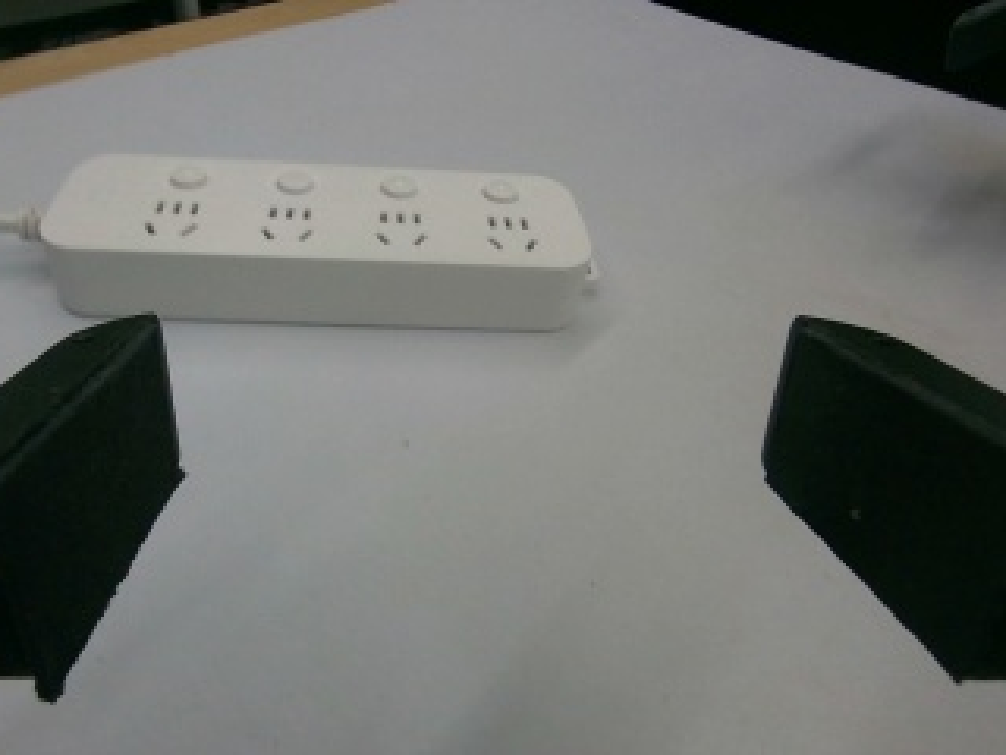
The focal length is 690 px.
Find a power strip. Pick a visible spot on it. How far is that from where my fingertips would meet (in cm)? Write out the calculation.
Where the fingertips would meet: at (482, 390), depth ≈ 11.2 cm
Power strip: at (212, 240), depth ≈ 24.7 cm
Ahead = object depth − fingertip depth = 24.7 − 11.2 = 13.5 cm
Right of the fingertips ≈ -8.6 cm
Down from the fingertips ≈ -5.2 cm
Straight-line distance = √(ahead² + right² + down²) = √(13.5² + (-8.6)² + (-5.2)²) = 16.8 cm
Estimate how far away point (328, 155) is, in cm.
36.5
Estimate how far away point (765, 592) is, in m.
0.20
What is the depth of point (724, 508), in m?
0.22
